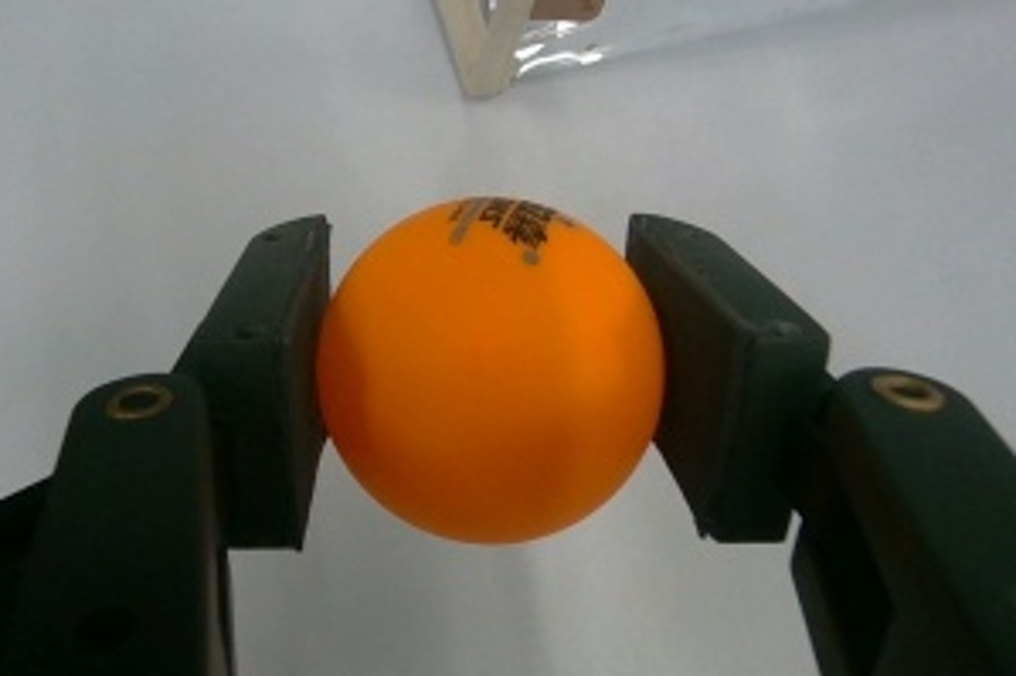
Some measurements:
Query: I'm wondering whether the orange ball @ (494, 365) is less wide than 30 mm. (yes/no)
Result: No
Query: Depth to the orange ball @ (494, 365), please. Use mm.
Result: Approx. 82 mm
